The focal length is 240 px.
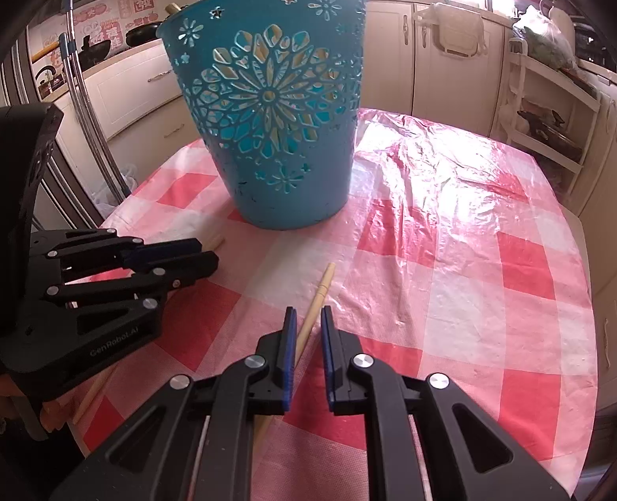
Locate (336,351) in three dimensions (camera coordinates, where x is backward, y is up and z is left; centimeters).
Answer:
(-8.5, -3.8, -1.1)

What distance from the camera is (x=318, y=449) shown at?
0.271 ft

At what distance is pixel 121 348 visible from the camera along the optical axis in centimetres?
6.8

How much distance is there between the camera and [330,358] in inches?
3.28

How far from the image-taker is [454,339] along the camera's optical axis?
10.9 centimetres

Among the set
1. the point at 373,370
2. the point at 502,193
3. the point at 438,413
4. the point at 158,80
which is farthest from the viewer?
the point at 158,80

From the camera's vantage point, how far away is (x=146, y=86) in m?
0.74

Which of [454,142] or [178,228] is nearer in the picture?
[178,228]

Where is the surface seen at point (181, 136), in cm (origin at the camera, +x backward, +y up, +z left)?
(-111.0, 63.4, 70.4)

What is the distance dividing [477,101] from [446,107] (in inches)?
5.94

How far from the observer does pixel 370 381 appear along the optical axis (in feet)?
0.22

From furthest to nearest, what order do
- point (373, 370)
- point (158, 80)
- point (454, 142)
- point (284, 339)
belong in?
1. point (158, 80)
2. point (454, 142)
3. point (284, 339)
4. point (373, 370)

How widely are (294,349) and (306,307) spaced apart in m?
0.04

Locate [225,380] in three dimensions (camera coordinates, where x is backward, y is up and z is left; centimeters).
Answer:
(-6.6, -4.1, 2.6)

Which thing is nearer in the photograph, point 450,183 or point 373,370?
point 373,370

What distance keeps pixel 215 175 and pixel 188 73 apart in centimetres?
15.9

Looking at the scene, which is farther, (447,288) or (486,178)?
(486,178)

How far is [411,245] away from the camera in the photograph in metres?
0.15

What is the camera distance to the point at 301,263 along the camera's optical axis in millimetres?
156

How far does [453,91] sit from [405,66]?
0.717 ft

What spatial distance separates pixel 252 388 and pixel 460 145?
328 millimetres

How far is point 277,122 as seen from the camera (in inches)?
4.38

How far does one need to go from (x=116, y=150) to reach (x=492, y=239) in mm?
1265
